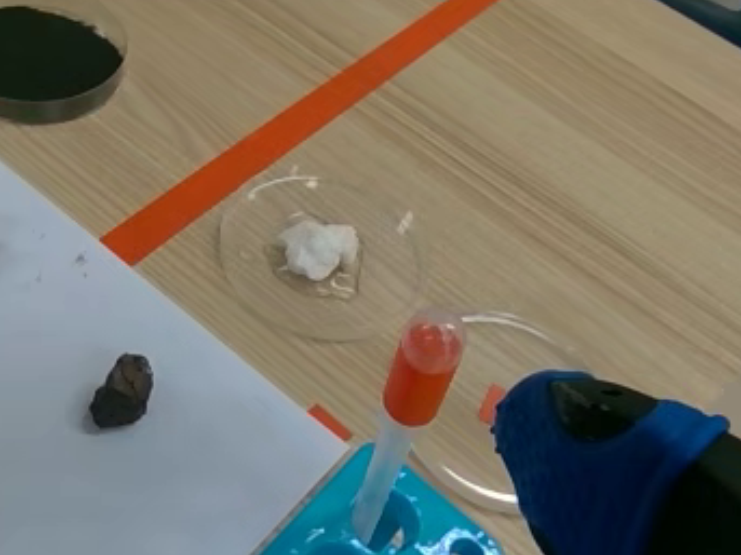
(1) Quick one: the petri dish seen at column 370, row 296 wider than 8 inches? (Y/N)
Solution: N.
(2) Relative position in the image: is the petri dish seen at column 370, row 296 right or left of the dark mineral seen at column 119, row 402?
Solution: Right.
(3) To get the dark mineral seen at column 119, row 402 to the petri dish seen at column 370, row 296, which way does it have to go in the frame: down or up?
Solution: Up.
